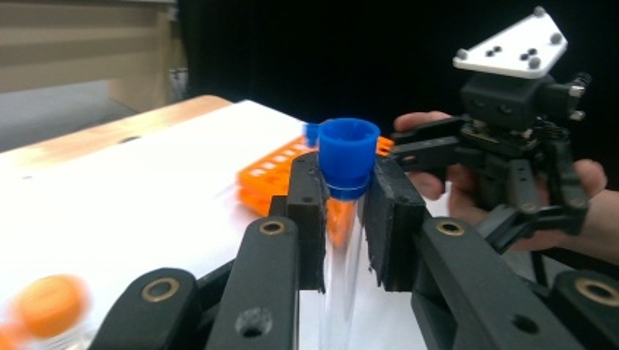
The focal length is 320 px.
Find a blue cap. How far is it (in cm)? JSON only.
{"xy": [355, 159], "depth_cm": 9.3}
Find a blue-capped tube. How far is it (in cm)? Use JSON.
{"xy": [349, 181], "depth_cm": 9.6}
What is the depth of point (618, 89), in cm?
70.2
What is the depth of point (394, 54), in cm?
101.9
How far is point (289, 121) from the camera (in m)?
0.595
